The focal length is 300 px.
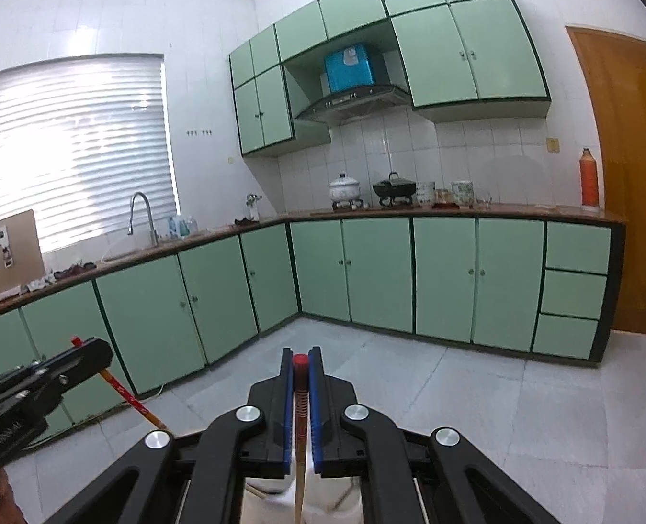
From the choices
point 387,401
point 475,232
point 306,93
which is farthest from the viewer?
point 306,93

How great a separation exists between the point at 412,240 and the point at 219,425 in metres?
1.581

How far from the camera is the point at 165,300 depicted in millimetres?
1378

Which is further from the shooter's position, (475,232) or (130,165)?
(130,165)

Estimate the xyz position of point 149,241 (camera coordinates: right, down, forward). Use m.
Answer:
(-1.192, -0.158, 1.780)

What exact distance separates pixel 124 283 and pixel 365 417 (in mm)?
1504

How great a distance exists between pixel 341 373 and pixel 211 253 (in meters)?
0.988

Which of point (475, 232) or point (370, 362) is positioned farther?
point (370, 362)

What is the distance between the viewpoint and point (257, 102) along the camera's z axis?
2087 mm

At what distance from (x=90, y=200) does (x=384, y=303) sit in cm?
201.5

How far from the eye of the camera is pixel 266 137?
2.139 m

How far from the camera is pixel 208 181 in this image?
2137mm

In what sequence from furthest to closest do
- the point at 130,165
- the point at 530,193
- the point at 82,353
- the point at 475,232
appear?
the point at 130,165 → the point at 530,193 → the point at 475,232 → the point at 82,353

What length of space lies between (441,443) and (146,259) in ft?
5.048

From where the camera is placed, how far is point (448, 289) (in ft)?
4.883

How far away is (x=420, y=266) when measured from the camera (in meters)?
1.566

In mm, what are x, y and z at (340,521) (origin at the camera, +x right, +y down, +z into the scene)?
(26, 272, 220)

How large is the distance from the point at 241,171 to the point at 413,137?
1.437 m

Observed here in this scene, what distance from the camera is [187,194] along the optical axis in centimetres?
200.1

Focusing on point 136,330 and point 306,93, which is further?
point 306,93

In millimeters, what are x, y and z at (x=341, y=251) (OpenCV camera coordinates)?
(119, -66, 1880)

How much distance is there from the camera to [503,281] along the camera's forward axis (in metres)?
1.281

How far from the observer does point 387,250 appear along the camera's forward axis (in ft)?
5.482
